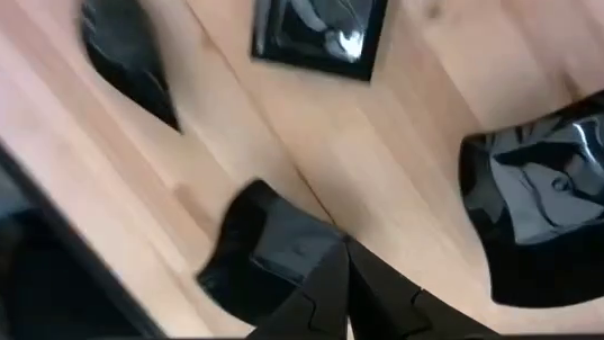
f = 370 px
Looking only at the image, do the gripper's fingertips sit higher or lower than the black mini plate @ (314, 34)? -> Lower.
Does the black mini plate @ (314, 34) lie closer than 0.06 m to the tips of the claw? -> No.
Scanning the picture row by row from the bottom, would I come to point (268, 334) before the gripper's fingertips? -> Yes.
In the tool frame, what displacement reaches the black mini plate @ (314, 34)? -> Left 0.012 m / up 0.069 m / forward 0.092 m.
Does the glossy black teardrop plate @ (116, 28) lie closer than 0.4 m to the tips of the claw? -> Yes.
